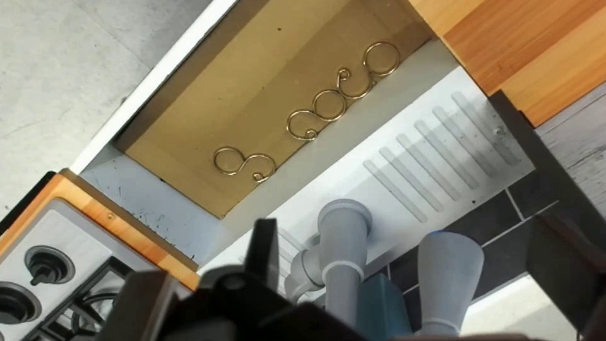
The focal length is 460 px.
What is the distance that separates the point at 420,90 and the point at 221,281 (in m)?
0.292

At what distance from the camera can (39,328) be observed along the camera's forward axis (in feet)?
1.707

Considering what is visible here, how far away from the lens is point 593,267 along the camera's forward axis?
0.395 ft

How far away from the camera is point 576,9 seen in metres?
0.307

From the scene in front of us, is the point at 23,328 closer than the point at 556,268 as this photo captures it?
No

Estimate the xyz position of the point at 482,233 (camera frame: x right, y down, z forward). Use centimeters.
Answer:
(14.6, 5.2, 36.8)

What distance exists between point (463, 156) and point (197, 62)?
267mm

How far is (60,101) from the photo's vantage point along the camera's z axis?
1061 mm

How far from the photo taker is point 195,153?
0.520m

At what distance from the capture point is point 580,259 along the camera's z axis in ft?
0.408

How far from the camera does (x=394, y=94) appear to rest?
406 mm

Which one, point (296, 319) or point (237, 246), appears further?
point (237, 246)

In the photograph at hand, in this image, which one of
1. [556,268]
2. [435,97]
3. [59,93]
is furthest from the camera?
[59,93]

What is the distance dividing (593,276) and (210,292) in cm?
10.1

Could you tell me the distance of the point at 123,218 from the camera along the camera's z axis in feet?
1.559

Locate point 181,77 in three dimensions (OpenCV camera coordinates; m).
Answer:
(-0.120, -0.092, 0.471)

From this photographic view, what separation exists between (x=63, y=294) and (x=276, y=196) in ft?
0.831
